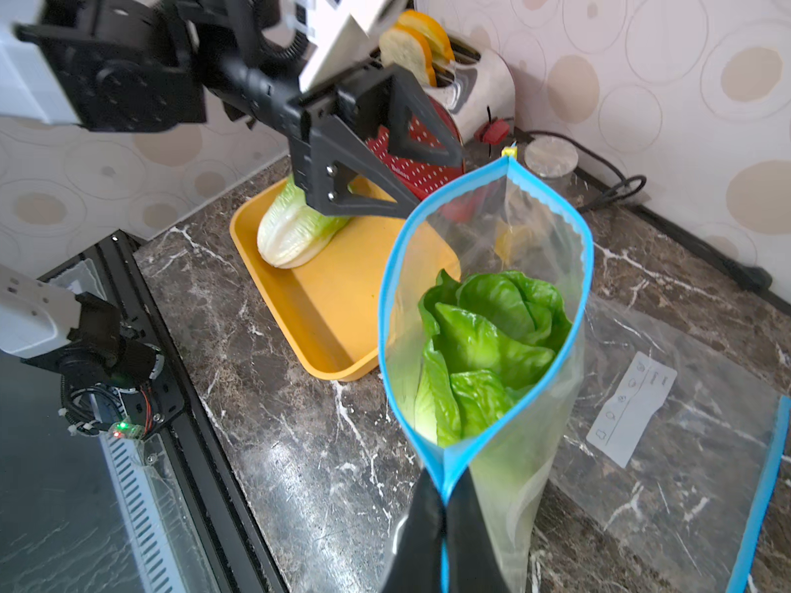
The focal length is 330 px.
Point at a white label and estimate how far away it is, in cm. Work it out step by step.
Location: (640, 394)
Edges: (604, 453), (658, 362)
Size in pixels = √((658 − 604)² + (453 − 362)²) = 106 px
Real size ≈ 14.0 cm
Depth = focal length × real size / size in pixels = 330 × 14.0 / 106 = 43.6 cm
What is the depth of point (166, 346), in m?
0.53
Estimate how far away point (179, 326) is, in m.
0.54
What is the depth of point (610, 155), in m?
0.60
